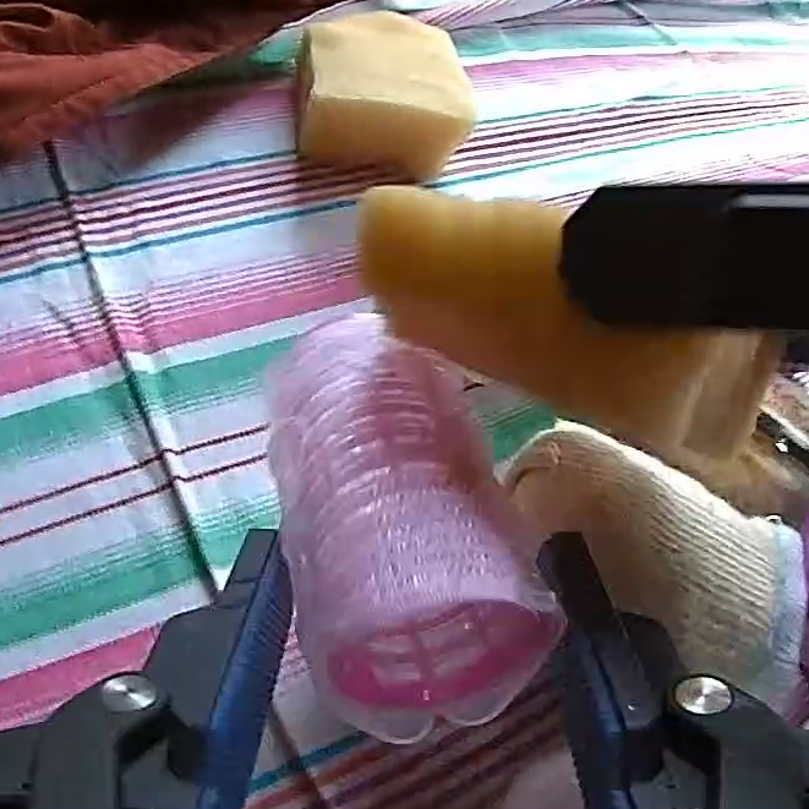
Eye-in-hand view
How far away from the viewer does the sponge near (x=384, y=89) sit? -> That's 242mm.
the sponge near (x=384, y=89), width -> Around 61mm across.
